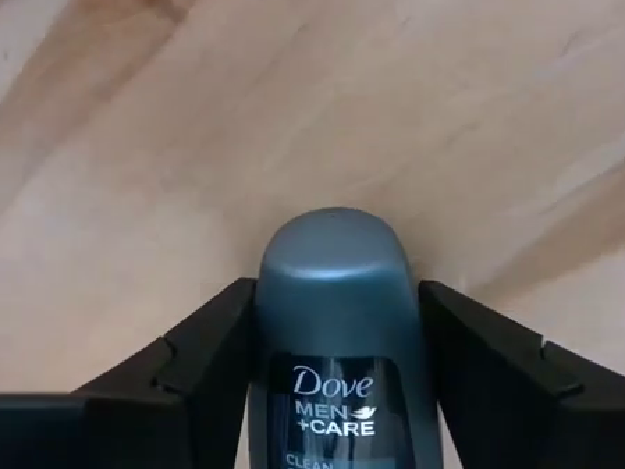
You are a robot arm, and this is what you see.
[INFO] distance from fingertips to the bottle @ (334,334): 0.03 meters
